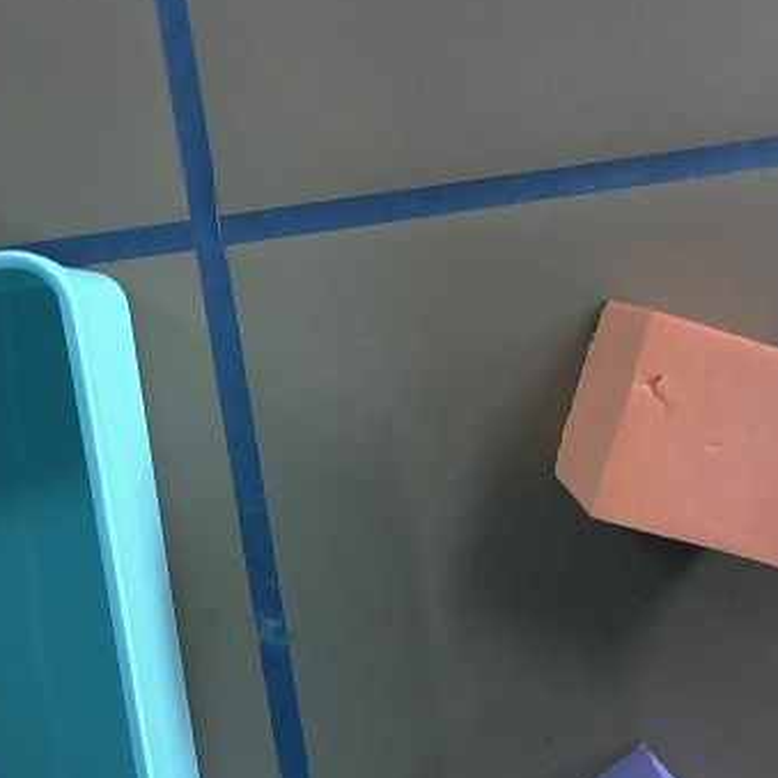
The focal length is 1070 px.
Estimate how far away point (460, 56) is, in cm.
34.4
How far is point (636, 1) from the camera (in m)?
0.345
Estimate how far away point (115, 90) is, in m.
0.341
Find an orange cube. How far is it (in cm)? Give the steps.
Position in the image: (703, 434)
Edge pixels: (673, 536), (733, 336)
Apparent size = √((733 − 673)² + (536 − 336)²) = 209 px
Physical size ≈ 5.9 cm
Distance = focal length × physical size / apparent size = 1070 × 5.9 / 209 = 30.2 cm
